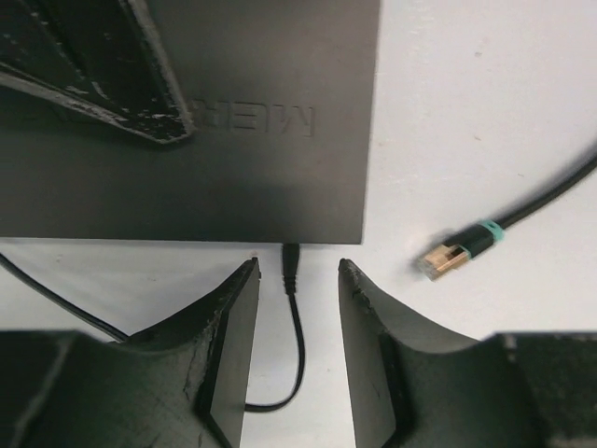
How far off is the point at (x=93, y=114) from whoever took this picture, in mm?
Somewhere near 116mm.
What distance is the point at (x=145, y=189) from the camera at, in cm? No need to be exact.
Its depth is about 14cm.
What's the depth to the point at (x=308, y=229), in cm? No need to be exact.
15cm, roughly.
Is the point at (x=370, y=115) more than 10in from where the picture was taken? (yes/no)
no
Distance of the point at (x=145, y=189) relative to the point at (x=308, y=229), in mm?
About 68mm.
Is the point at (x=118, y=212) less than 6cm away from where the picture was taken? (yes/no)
no
